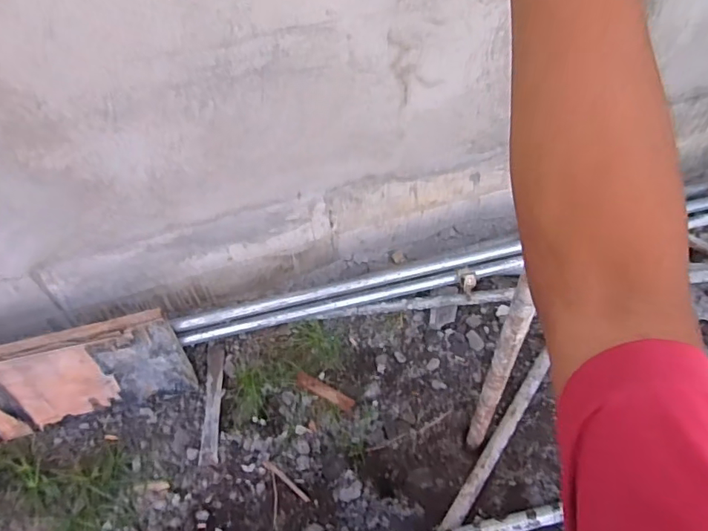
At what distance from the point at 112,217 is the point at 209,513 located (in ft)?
3.19

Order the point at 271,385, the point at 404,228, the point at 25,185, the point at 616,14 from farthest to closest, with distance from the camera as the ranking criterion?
the point at 404,228 > the point at 271,385 > the point at 25,185 > the point at 616,14

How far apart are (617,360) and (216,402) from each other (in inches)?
69.37

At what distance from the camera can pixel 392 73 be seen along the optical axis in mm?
1498

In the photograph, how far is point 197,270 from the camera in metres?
1.82

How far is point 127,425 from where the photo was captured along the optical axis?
179.8cm

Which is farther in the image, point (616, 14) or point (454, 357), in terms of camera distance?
point (454, 357)

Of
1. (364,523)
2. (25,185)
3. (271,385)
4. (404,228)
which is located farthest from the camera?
(404,228)

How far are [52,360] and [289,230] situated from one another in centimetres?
84.9

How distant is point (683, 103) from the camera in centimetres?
194.5

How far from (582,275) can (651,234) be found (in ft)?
0.13

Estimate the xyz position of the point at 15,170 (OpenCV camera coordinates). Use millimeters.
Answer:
(-878, -247, 1323)

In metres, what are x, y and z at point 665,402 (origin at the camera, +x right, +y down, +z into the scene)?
(0.140, 0.062, 0.227)

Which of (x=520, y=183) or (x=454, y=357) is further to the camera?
(x=454, y=357)

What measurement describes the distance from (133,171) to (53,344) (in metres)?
0.60

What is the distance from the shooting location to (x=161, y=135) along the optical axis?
1392 millimetres

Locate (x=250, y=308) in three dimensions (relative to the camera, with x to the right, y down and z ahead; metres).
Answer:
(-0.364, 0.151, 1.791)

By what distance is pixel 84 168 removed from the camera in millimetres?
1389

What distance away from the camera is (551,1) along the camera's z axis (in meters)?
0.24

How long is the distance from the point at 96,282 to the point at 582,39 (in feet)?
5.88

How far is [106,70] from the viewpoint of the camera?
4.035 ft

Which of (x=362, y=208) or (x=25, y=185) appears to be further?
(x=362, y=208)

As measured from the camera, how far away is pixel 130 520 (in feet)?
5.38
